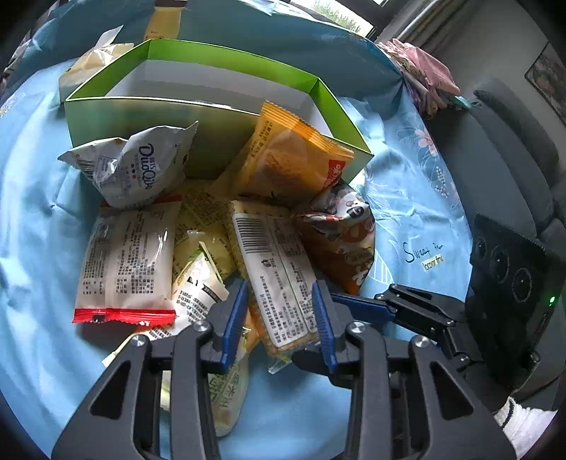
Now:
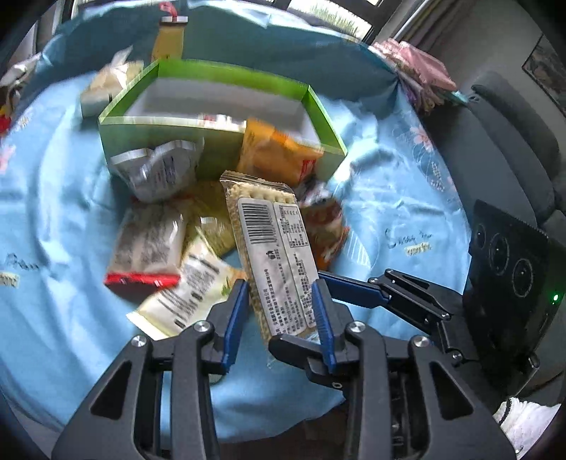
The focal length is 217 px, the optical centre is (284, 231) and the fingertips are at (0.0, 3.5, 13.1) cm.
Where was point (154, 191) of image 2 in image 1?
[126, 191]
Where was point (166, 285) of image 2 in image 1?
[155, 325]
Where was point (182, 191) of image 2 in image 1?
[165, 192]
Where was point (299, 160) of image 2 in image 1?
[325, 161]
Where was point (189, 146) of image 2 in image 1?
[177, 131]
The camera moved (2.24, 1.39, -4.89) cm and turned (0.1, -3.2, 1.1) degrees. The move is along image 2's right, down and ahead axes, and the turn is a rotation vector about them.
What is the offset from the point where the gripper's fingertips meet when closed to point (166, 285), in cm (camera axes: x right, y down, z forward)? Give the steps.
Same point in image 1: (155, 325)
Lens distortion: too large to triangulate
Estimated depth ≈ 13.9 cm
Right of the camera ≈ -8.6 cm
Down from the camera ≈ 4.0 cm
From the fingertips = (right, down, depth) - fingertips = (-8.6, 4.0, 13.9) - (0.0, 3.5, 13.1) = (-8.6, 0.5, 0.8) cm
Is that point where the fingertips would close? no
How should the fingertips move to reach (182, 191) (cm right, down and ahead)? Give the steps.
Same point in image 1: (165, 192)
Lens distortion: too large to triangulate
Estimated depth ≈ 19.5 cm
Right of the camera ≈ -10.1 cm
Down from the camera ≈ -4.0 cm
From the fingertips = (right, down, depth) - fingertips = (-10.1, -4.0, 19.5) - (0.0, 3.5, 13.1) = (-10.1, -7.5, 6.4) cm
Is that point where the fingertips would close? no
